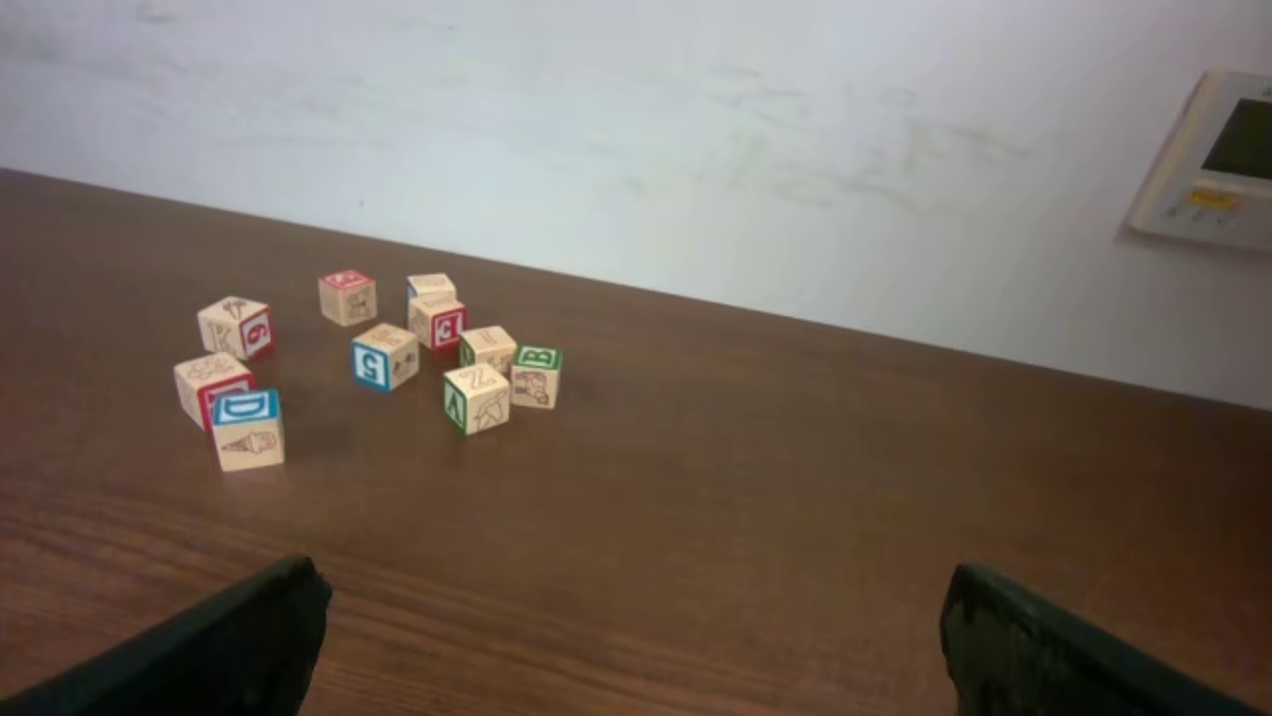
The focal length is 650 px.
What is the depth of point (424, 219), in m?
0.63
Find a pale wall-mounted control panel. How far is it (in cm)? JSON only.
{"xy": [1203, 160], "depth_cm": 49.9}
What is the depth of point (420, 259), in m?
0.62
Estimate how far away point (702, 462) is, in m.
0.41
